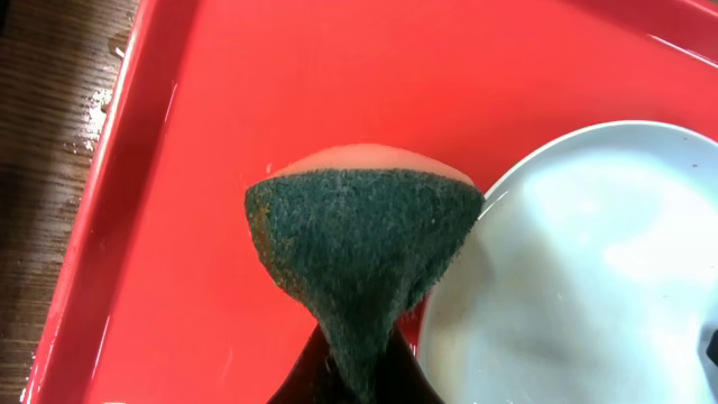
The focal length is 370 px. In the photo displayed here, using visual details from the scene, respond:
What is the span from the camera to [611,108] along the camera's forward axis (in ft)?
0.55

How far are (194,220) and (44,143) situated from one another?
57 mm

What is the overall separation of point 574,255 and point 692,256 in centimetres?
5.9

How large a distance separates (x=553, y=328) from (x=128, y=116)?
0.616 feet

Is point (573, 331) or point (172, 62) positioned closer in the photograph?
point (172, 62)

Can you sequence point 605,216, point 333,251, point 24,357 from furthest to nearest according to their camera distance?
point 605,216 > point 24,357 > point 333,251

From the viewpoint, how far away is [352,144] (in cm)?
14.5

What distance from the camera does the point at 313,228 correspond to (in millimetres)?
69

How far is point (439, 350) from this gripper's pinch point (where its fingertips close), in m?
0.07

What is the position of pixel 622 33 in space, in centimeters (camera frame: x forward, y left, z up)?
(16.6, -12.1, 7.9)

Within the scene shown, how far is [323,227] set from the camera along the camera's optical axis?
0.227 feet

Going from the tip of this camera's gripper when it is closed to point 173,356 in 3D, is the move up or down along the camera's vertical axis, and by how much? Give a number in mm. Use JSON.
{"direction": "down", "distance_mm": 23}

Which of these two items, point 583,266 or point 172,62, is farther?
point 583,266

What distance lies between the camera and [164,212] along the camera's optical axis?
132mm

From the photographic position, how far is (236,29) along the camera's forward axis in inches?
5.31

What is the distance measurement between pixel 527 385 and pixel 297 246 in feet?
0.47

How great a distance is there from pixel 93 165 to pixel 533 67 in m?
0.17

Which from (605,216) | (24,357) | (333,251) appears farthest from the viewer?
(605,216)

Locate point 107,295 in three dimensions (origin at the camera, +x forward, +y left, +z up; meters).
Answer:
(0.128, 0.090, -0.033)

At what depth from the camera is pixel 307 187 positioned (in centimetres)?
7.1

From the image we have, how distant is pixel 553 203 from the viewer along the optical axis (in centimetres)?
15.5

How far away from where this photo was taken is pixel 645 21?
16.5 centimetres

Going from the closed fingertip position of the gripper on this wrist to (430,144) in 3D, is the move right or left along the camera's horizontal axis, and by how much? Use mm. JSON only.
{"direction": "right", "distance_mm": 30}

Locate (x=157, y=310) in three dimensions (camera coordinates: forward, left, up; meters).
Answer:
(0.133, 0.074, -0.039)

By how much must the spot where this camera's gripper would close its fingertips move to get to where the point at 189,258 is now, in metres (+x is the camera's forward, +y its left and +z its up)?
(0.039, 0.062, 0.013)

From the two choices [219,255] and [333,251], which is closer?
[333,251]

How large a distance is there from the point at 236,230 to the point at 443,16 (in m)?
0.12
